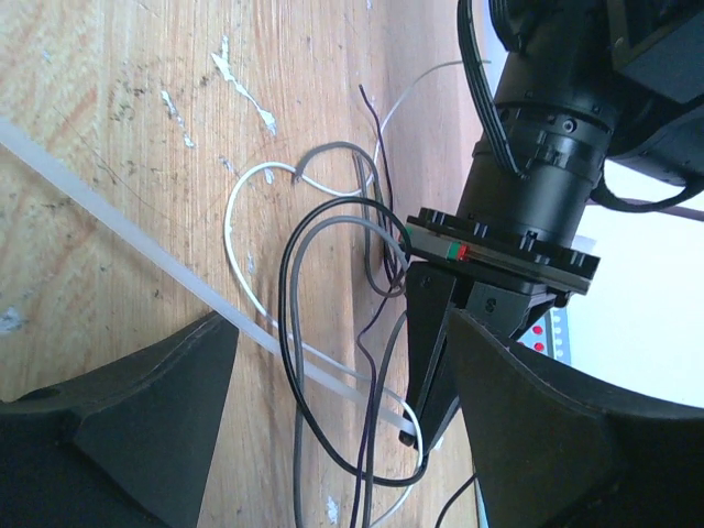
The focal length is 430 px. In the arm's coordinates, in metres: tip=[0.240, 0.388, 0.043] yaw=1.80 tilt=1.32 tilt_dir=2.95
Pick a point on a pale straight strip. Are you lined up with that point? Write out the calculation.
Pale straight strip: at (253, 330)
Spot straight below the gripper: (255, 323)
Error right in the picture ≈ 0.000 m
Error up in the picture ≈ -0.002 m
Picture right, in the arm's axes = (cos(yaw), sin(yaw)) = (cos(1.80), sin(1.80)) = (-0.227, 0.974)
Picture up, in the arm's axes = (-sin(yaw), cos(yaw)) = (-0.974, -0.227)
Move = error right × picture right + error up × picture up = 0.000 × (-0.227, 0.974) + (-0.002) × (-0.974, -0.227) = (0.002, 0.000) m
Goal = tip + move = (0.240, 0.388) + (0.002, 0.000) = (0.242, 0.388) m
Distance to move = √(0.002² + 0.000²) = 0.002 m
Lined up (within 0.02 m)? 0.002 < 0.02, so yes
